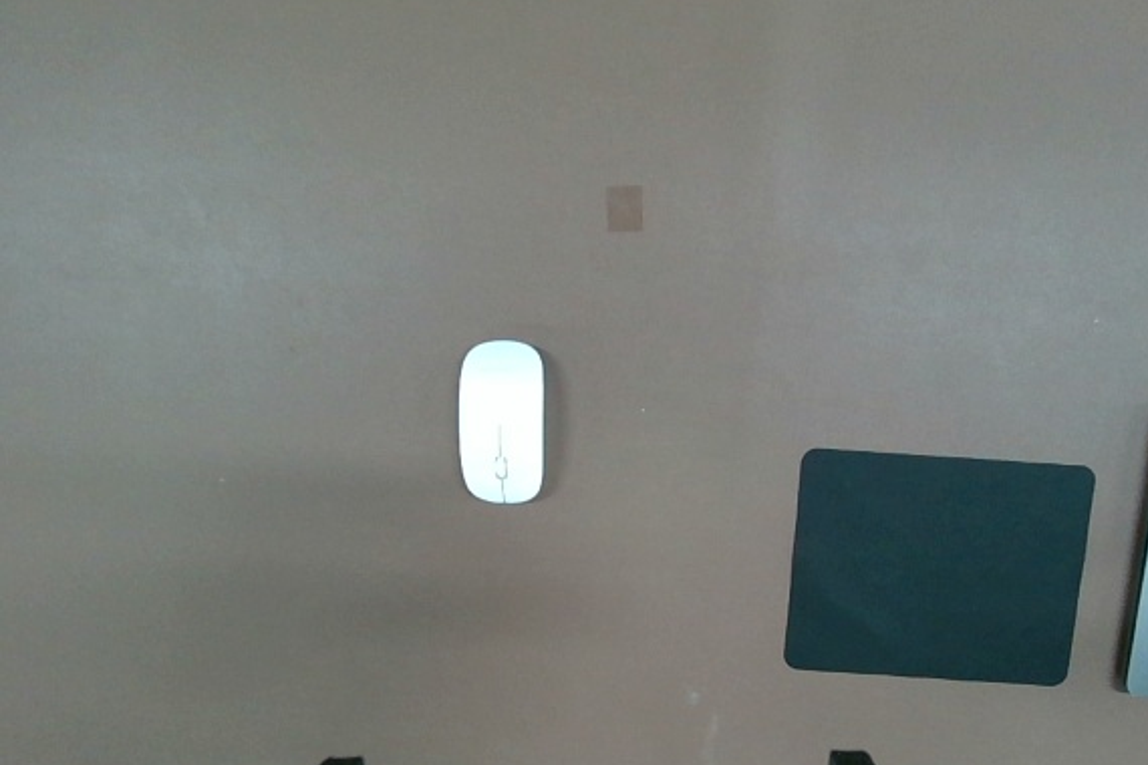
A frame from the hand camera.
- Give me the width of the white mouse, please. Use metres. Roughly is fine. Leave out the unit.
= 0.06
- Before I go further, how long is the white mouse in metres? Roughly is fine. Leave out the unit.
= 0.11
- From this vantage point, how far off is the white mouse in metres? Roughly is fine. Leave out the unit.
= 0.54
